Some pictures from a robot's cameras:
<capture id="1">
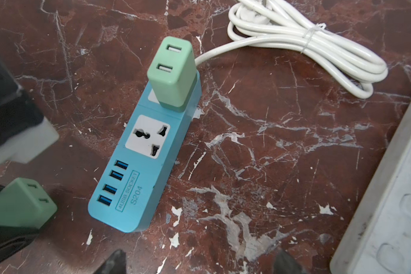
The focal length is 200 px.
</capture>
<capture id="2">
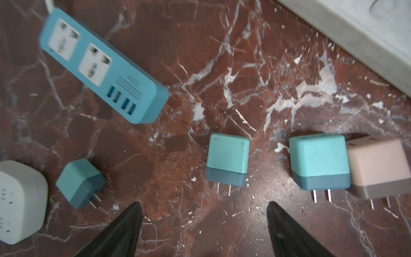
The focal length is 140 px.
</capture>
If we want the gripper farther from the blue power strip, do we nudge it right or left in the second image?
right
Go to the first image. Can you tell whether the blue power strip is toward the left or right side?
left
